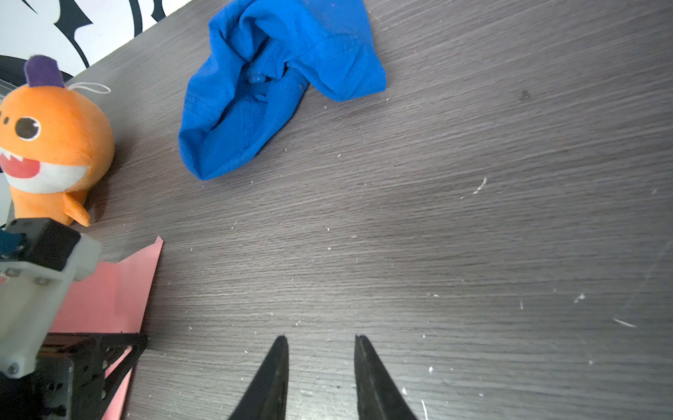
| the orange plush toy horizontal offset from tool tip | left 29 cm |
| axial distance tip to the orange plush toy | 20 cm |
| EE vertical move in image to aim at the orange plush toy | up |
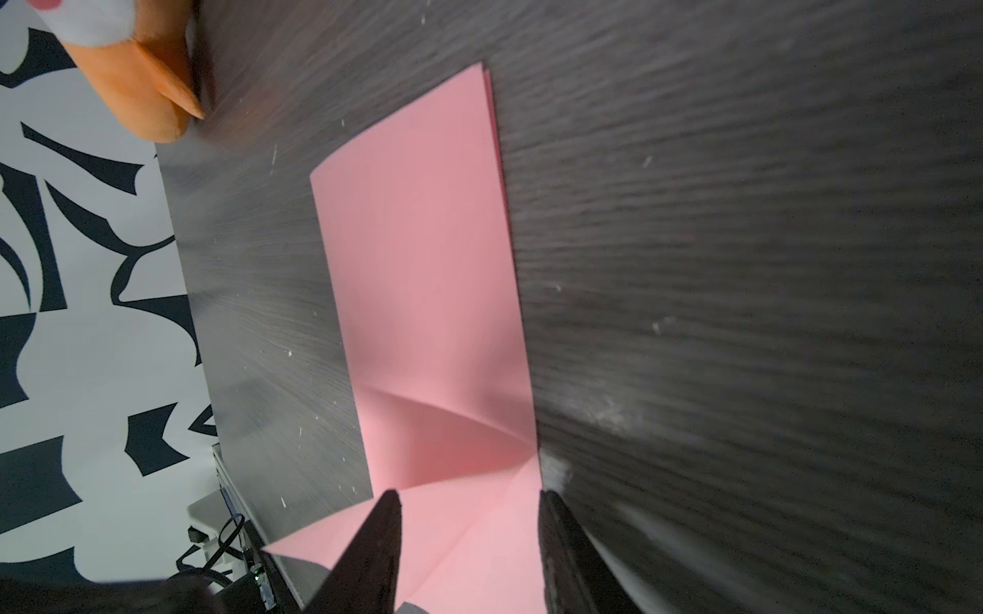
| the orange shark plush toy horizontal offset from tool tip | left 22 cm |
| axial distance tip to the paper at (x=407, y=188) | 6 cm |
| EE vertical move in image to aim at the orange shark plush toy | up |
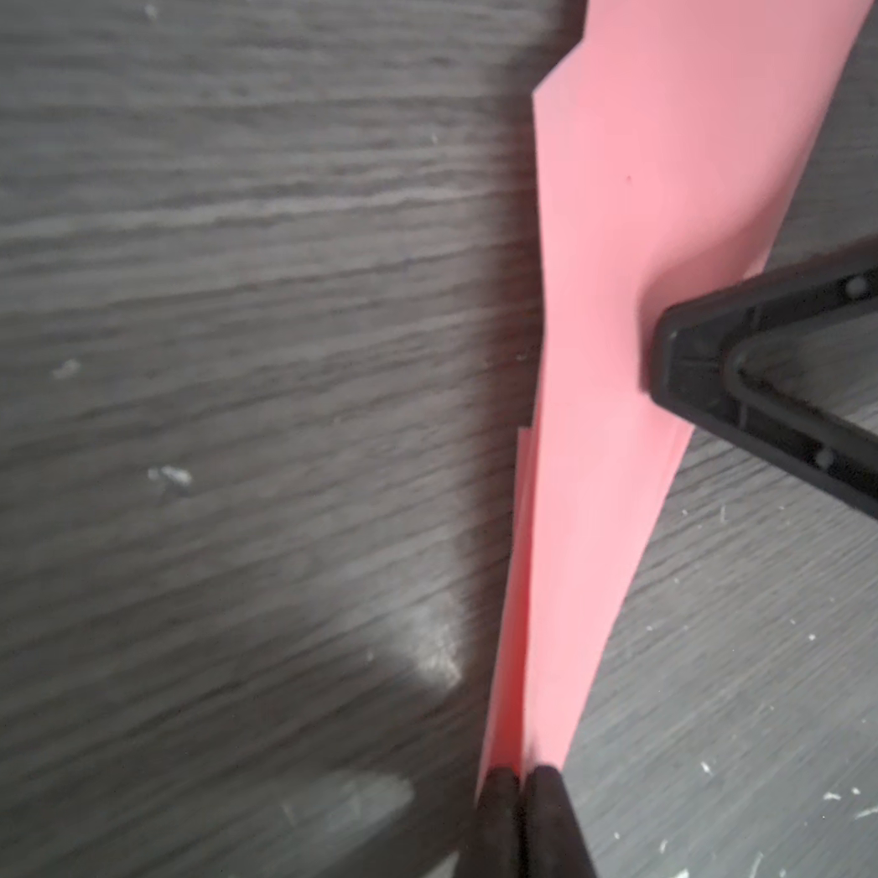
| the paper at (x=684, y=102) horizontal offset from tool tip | right 3 cm |
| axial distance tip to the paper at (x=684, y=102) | 5 cm |
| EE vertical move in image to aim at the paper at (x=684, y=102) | up |
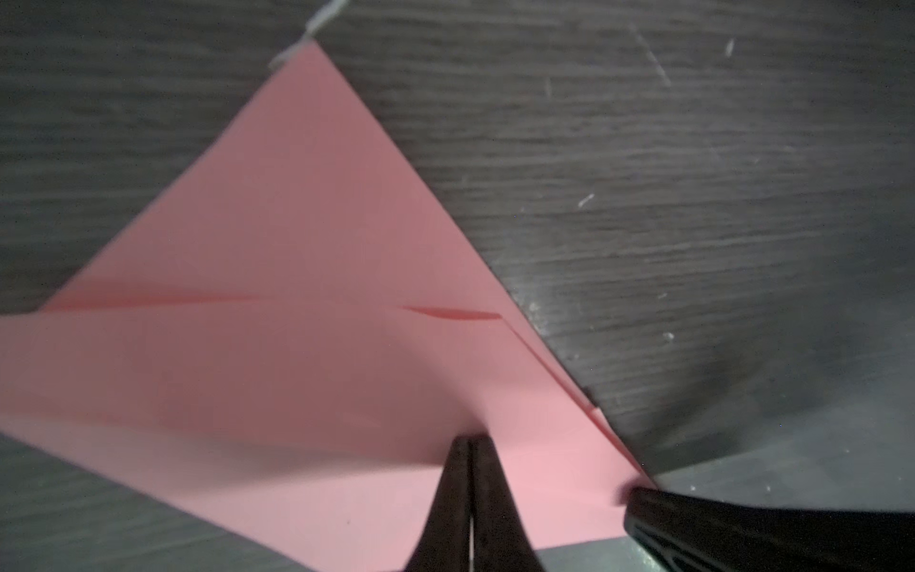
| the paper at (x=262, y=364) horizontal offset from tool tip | left 5 cm |
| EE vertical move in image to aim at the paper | up |
